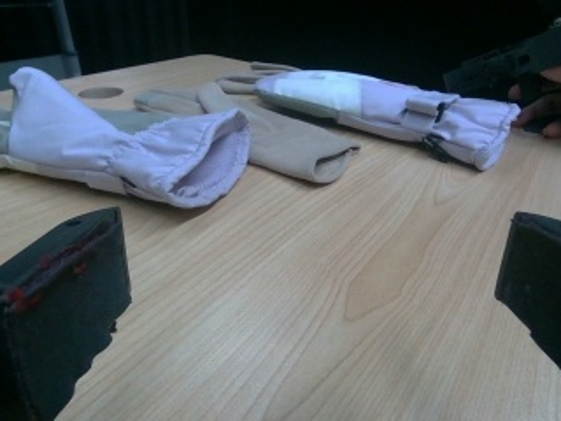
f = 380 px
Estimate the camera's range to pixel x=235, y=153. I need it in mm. 273 millimeters
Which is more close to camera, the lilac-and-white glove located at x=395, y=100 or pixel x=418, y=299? pixel x=418, y=299
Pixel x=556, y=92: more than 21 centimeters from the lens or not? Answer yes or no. yes
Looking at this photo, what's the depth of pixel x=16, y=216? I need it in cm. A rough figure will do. 23 centimeters
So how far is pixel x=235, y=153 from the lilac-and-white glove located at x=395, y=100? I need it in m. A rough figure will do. 0.16 meters
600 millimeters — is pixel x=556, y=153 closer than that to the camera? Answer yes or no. yes
